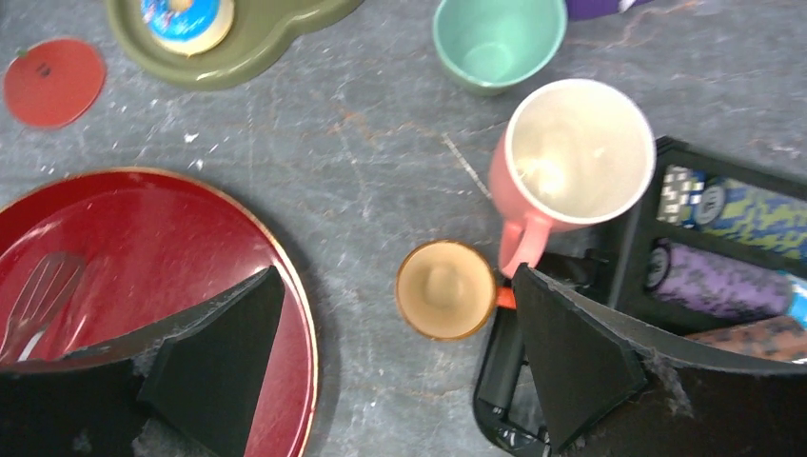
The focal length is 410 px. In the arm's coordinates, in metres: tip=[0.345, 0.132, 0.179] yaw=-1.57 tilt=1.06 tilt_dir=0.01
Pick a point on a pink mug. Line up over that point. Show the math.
Pink mug: at (573, 166)
Spot straight below the gripper: (402, 287)
Offset right in the picture ≈ 0.123 m
Offset up in the picture ≈ 0.087 m
Picture right, in the arm's axes = (cos(yaw), sin(yaw)) = (cos(-1.57), sin(-1.57)) = (0.001, -1.000)
Picture up, in the arm's axes = (-sin(yaw), cos(yaw)) = (1.000, 0.001)
Move = offset right × picture right + offset up × picture up = 0.123 × (0.001, -1.000) + 0.087 × (1.000, 0.001) = (0.087, -0.123) m
Target = tip + move = (0.345, 0.132) + (0.087, -0.123) = (0.432, 0.009) m
Length of the move = √(0.087² + (-0.123)²) = 0.151 m
Lined up before moving (within 0.02 m)? 0.151 ≥ 0.02, so no
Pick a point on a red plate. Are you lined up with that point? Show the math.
Red plate: at (172, 243)
Spot straight below the gripper: (402, 287)
Offset right in the picture ≈ -0.183 m
Offset up in the picture ≈ 0.036 m
Picture right, in the arm's axes = (cos(yaw), sin(yaw)) = (cos(-1.57), sin(-1.57)) = (0.001, -1.000)
Picture up, in the arm's axes = (-sin(yaw), cos(yaw)) = (1.000, 0.001)
Move = offset right × picture right + offset up × picture up = -0.183 × (0.001, -1.000) + 0.036 × (1.000, 0.001) = (0.036, 0.183) m
Target = tip + move = (0.345, 0.132) + (0.036, 0.183) = (0.381, 0.315) m
Length of the move = √(0.036² + 0.183²) = 0.187 m
Lined up (within 0.02 m)? 0.187 ≥ 0.02, so no
